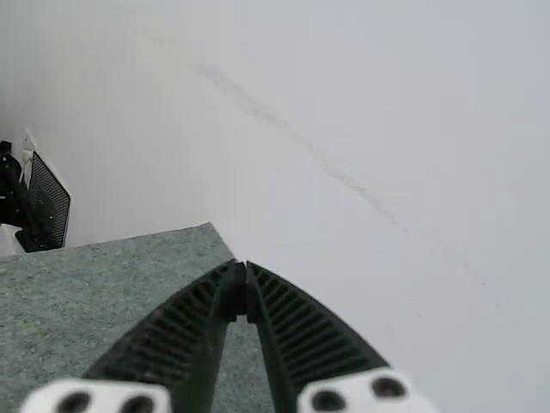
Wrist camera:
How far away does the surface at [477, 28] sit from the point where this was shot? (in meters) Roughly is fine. I'd say 0.28m.
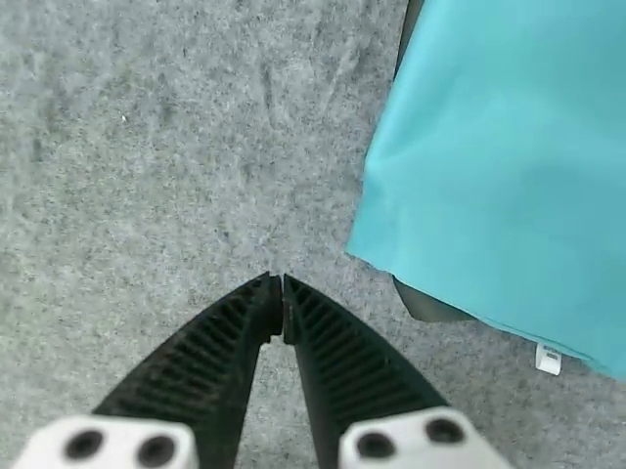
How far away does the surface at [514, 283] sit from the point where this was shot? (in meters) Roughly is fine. I'd say 0.18m.
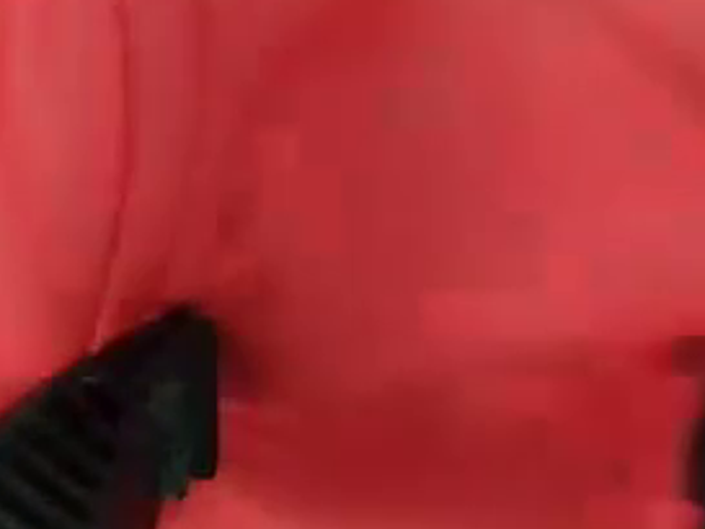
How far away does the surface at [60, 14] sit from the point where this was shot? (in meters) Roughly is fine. I'd say 0.12m.
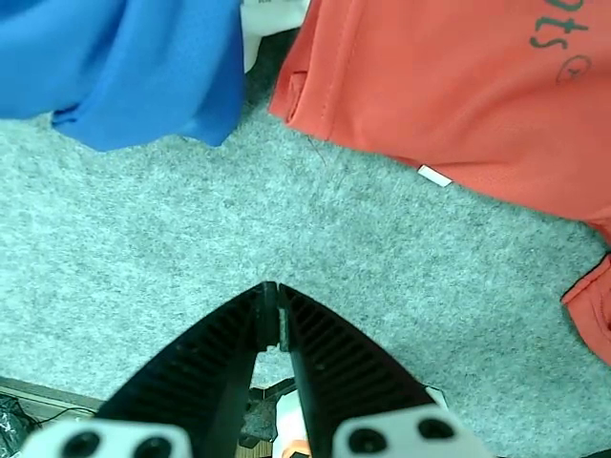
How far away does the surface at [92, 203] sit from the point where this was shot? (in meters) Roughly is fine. I'd say 0.20m.
